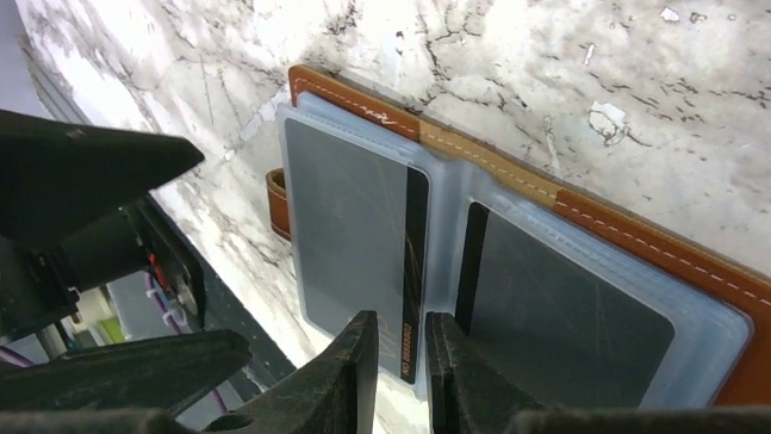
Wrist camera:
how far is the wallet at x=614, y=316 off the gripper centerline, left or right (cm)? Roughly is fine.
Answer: right: 4
